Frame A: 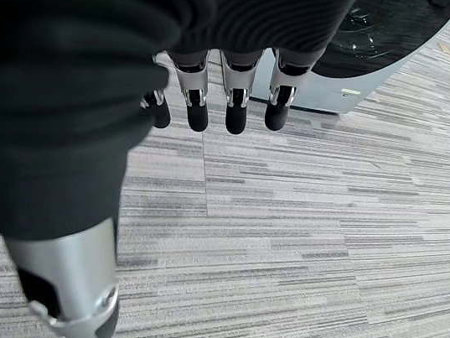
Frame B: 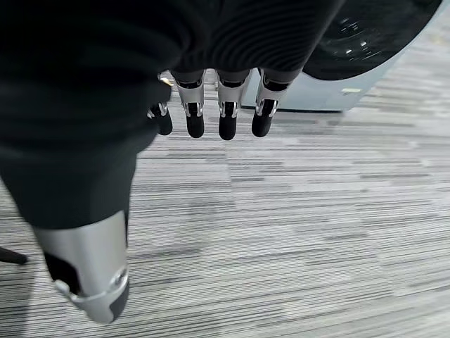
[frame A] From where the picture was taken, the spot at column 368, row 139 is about 111.7cm away.
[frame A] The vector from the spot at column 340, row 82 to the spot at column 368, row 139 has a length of 33.4cm.
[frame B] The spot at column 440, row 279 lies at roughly 73.1cm from the camera.
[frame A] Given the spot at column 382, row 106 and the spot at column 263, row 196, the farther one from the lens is the spot at column 382, row 106.
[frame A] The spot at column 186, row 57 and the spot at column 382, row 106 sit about 142.6cm from each other.
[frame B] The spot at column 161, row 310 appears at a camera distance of 54.4cm.
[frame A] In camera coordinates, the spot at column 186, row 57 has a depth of 10.3cm.
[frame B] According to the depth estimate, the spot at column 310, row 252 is 69.0cm from the camera.
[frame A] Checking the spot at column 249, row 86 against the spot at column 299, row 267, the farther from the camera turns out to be the spot at column 299, row 267.
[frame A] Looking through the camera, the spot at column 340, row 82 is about 91.5cm away.
